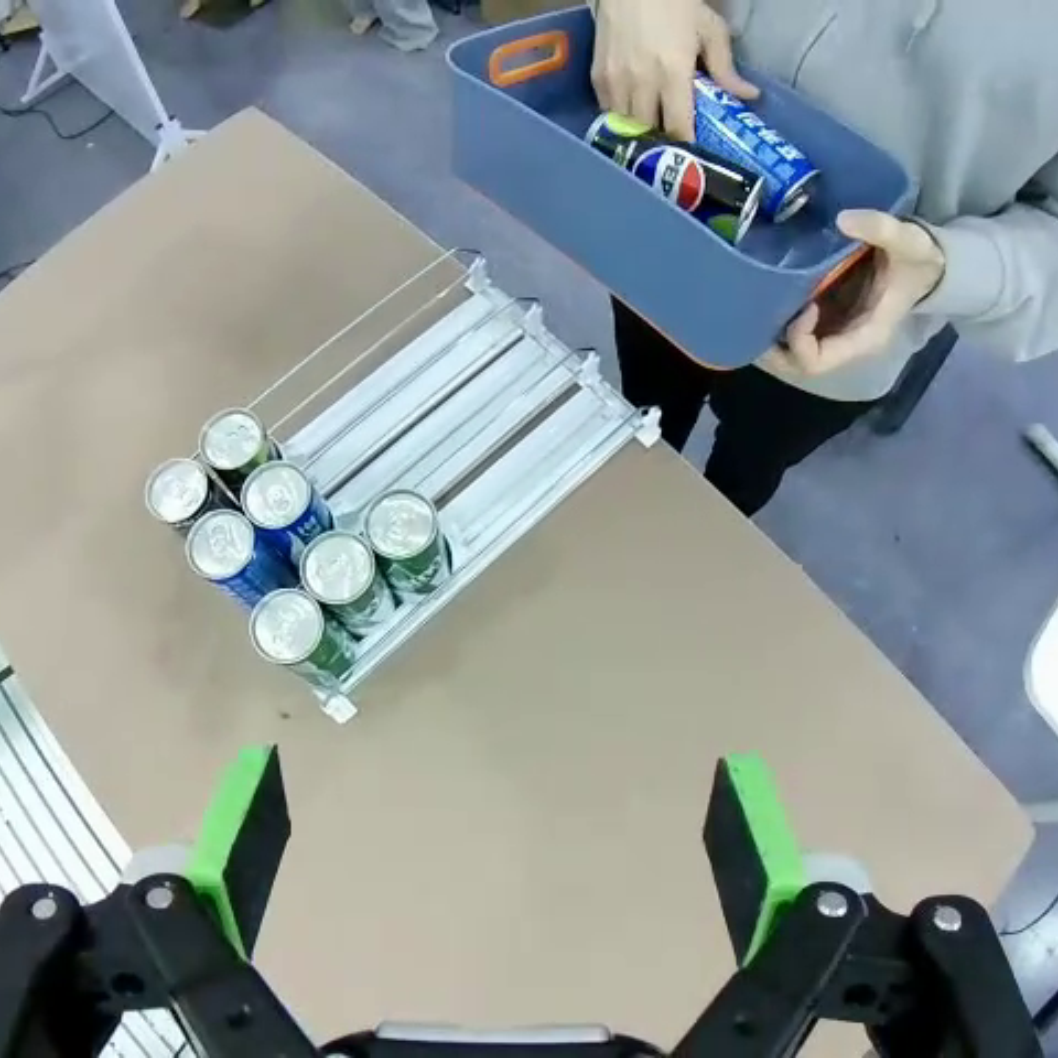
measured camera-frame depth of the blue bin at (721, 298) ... 419mm
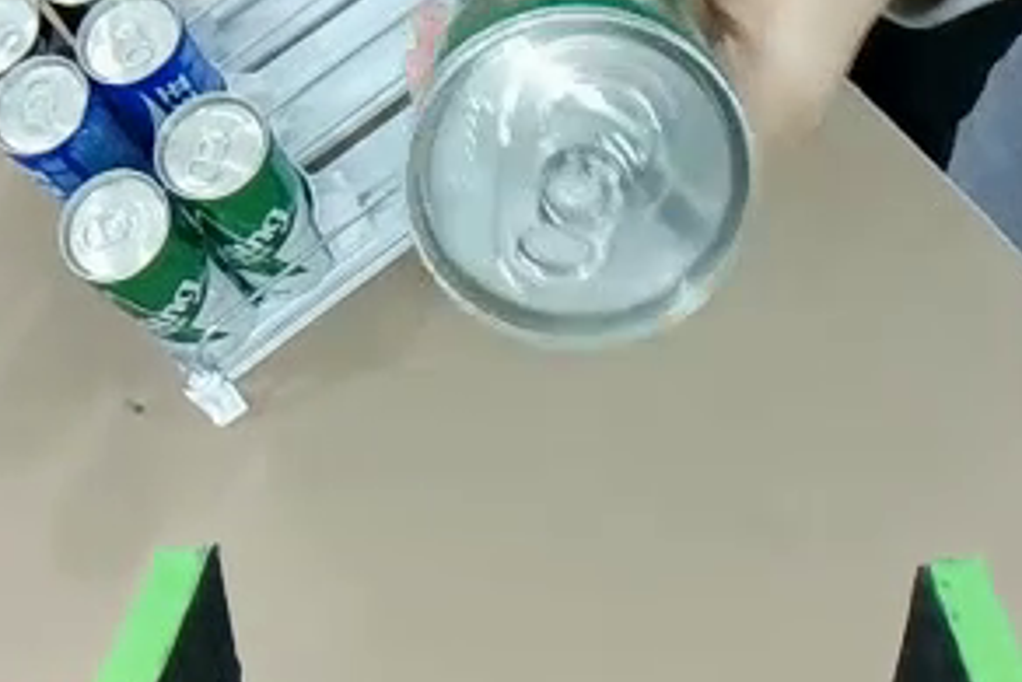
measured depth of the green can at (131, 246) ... 518mm
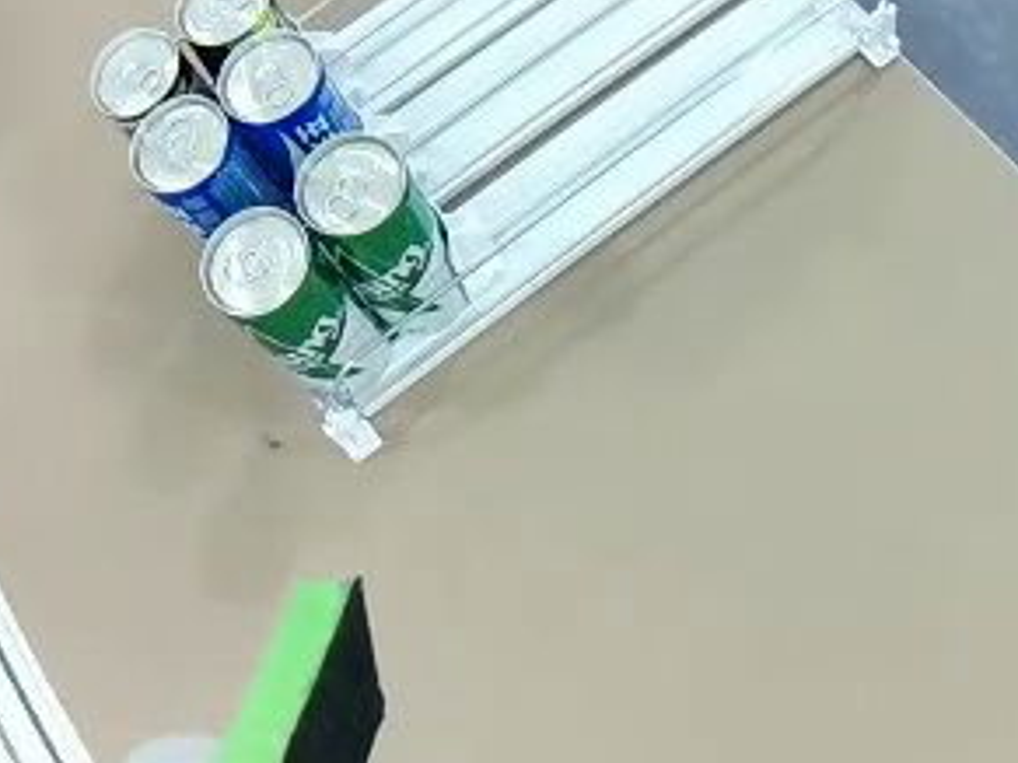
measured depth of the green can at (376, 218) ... 537mm
